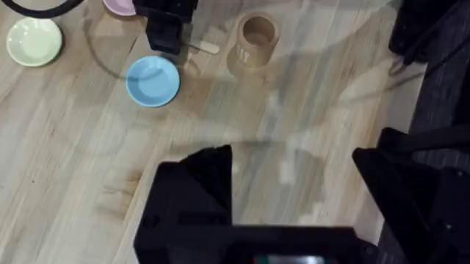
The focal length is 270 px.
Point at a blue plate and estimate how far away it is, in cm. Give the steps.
Position in the image: (152, 78)
Endpoints: (125, 81), (179, 81)
Apparent span = 179 - 125 = 54 px
Real span ~ 7.9 cm
Distance = focal length * real span / apparent span = 270 * 7.9 / 54 = 39.5 cm
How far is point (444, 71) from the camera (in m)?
1.136
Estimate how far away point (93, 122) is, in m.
0.397
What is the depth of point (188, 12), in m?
0.310
